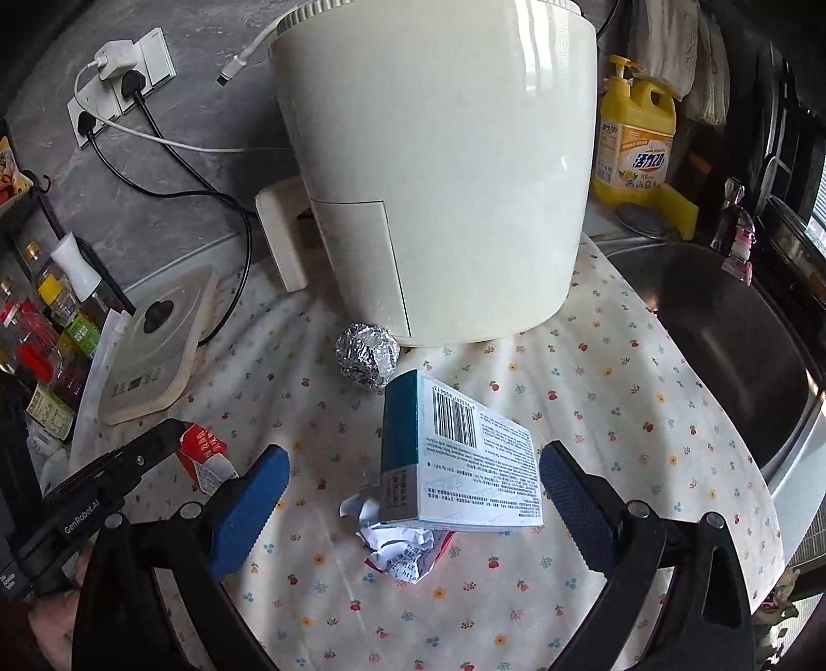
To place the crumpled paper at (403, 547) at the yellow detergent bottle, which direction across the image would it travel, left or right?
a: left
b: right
b
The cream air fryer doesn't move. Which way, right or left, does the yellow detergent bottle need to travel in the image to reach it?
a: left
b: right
a
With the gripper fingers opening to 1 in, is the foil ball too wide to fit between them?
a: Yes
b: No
a
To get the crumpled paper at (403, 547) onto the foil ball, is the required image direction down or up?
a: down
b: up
b
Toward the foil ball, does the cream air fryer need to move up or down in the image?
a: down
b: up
a
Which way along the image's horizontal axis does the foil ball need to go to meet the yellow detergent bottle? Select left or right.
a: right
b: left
a
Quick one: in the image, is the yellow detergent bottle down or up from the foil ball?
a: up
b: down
a
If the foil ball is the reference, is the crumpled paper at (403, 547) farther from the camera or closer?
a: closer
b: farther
a
